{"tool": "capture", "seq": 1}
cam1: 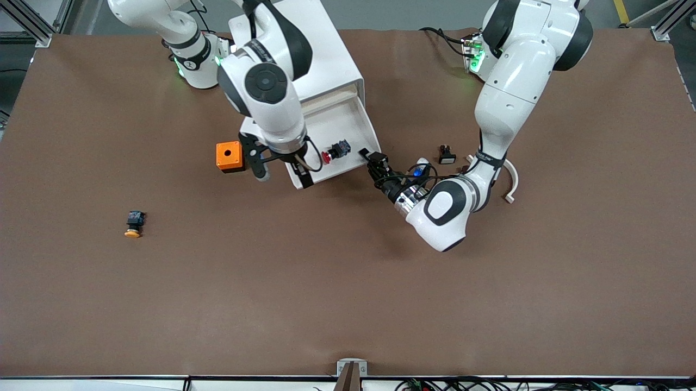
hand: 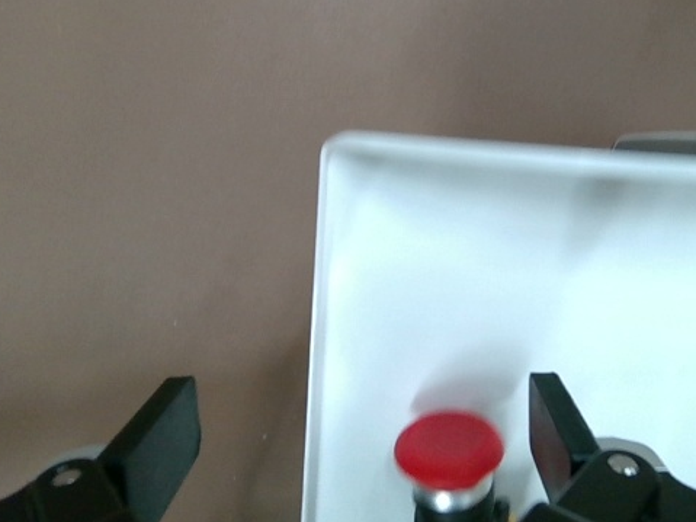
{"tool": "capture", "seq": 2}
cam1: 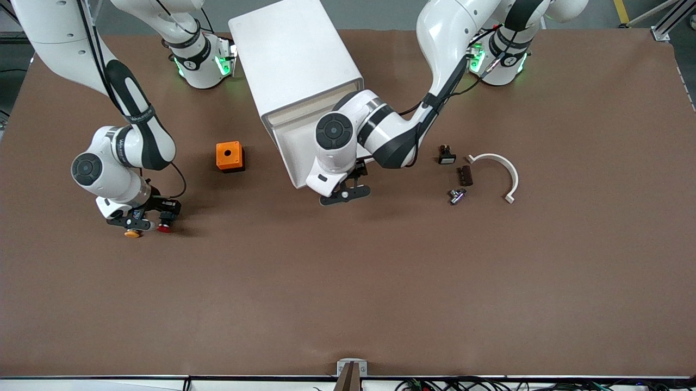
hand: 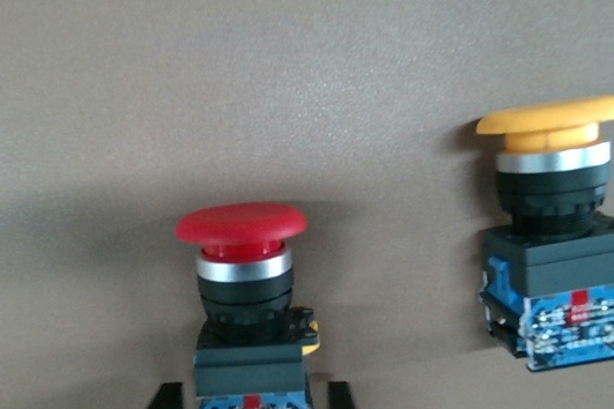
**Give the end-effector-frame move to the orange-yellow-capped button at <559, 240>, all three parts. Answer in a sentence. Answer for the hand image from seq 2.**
The three-part move needed to put the fingertips on the orange-yellow-capped button at <559, 240> is 8.9 cm right, 6.4 cm up and 3.1 cm back.

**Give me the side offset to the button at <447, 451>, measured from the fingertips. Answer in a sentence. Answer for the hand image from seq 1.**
The lateral offset of the button at <447, 451> from the gripper fingertips is 2.7 cm right.

